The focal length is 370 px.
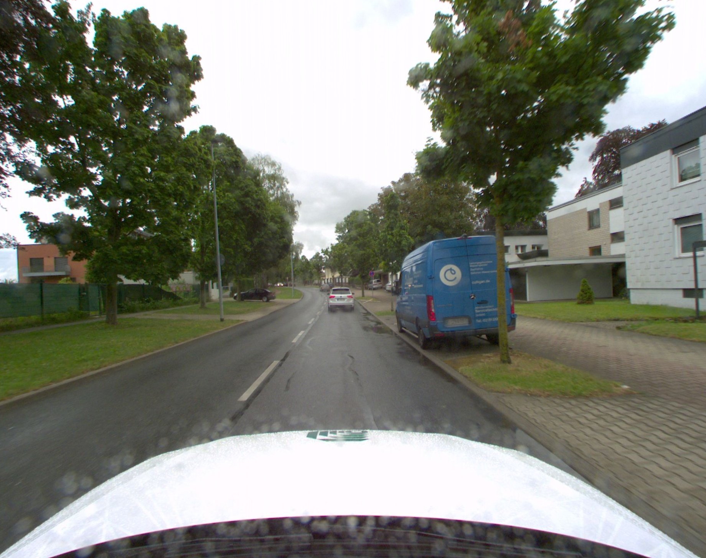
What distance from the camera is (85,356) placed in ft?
26.6

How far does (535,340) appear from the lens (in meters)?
9.27

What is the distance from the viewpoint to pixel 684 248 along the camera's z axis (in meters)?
15.6

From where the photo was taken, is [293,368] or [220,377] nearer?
[220,377]

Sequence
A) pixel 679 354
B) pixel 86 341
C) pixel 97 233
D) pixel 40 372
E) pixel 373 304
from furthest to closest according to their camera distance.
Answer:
1. pixel 373 304
2. pixel 97 233
3. pixel 86 341
4. pixel 679 354
5. pixel 40 372

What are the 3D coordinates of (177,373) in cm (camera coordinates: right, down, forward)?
(-338, 180, 693)

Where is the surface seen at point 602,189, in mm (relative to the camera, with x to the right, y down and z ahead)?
(16670, -5916, 26304)

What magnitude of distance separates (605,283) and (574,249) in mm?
4787

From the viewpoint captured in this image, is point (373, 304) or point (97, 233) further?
point (373, 304)

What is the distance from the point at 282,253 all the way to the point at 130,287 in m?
14.0

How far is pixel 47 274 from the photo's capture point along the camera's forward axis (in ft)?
163

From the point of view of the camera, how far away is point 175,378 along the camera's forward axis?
656cm

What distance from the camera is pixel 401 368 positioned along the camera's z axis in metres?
7.21

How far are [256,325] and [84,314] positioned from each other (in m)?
9.86

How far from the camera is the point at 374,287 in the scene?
64888 mm

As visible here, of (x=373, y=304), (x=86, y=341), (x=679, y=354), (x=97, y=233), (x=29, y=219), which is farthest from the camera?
(x=373, y=304)

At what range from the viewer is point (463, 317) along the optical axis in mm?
8362

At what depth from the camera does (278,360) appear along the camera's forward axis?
26.6 ft

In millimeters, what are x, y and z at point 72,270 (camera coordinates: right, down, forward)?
(-40223, -1122, 51056)

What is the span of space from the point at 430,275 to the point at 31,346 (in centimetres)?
1100

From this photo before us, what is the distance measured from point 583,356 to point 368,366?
412 cm

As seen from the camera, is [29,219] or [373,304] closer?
[29,219]

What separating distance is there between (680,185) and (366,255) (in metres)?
34.5
